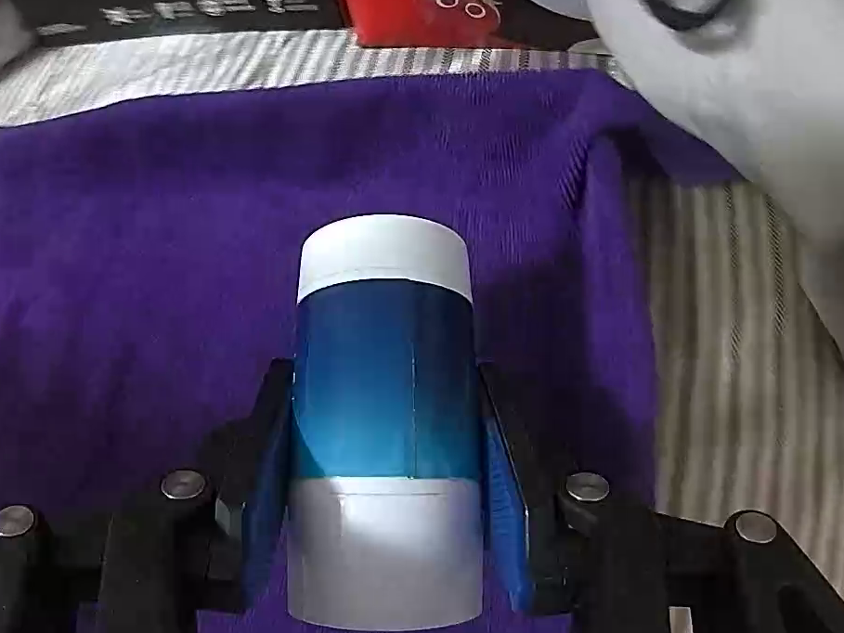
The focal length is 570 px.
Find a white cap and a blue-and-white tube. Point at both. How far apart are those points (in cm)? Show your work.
White cap: pixel (361, 247), depth ~ 10.7 cm
Blue-and-white tube: pixel (386, 440), depth ~ 9.0 cm
Gap in the image plane ~ 3.2 cm
Depth gap = 10.7 - 9.0 = 1.7 cm
Distance = sqrt(gap in the image plane**2 + depth gap**2) = sqrt(3.2**2 + 1.7**2) = 3.6 cm
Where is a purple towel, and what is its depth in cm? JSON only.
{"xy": [67, 297], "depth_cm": 19.5}
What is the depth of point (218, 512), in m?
0.073
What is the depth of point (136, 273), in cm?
19.3
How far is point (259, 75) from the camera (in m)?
0.246
